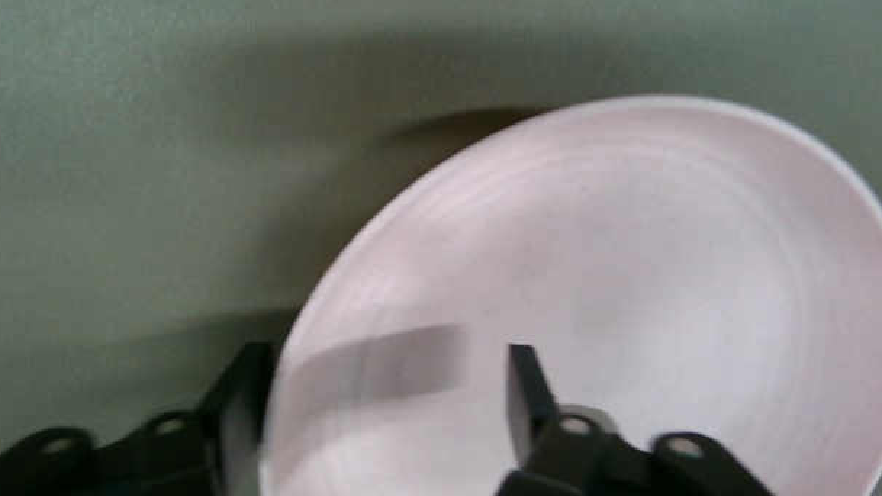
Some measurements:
- Under 6 cm from my fingertips to the pink plate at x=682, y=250?
= no
